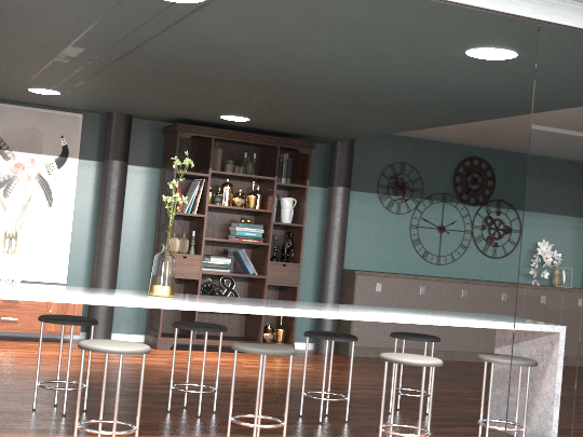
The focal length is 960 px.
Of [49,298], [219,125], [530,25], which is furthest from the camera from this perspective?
[219,125]

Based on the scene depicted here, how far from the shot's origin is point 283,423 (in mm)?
4702

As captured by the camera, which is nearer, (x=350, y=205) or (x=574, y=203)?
(x=574, y=203)

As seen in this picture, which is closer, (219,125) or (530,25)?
(530,25)

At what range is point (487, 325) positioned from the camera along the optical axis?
17.3ft

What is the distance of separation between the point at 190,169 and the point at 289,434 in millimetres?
4119

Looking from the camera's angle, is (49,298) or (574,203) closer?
(574,203)

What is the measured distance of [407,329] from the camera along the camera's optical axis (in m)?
9.39

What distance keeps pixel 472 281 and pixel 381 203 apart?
1.20m

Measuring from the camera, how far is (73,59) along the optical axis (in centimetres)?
588

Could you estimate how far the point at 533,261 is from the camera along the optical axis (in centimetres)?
335

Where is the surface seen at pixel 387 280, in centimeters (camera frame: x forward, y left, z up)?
(929, -92, -60)

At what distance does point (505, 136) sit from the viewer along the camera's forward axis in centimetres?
914

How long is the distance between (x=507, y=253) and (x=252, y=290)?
303 centimetres

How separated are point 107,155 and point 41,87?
1.27 m

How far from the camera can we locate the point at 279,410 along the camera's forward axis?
5875mm

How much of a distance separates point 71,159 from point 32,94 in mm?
925

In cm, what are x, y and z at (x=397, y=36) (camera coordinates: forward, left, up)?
(445, -49, 85)

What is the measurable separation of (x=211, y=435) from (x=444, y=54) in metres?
2.28

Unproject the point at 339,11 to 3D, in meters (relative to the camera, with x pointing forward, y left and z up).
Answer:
(4.08, -0.20, 0.88)

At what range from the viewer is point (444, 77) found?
537 centimetres

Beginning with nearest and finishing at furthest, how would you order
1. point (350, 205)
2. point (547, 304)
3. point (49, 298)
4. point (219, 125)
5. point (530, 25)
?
point (547, 304) < point (530, 25) < point (49, 298) < point (219, 125) < point (350, 205)

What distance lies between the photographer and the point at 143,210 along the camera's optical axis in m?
8.75
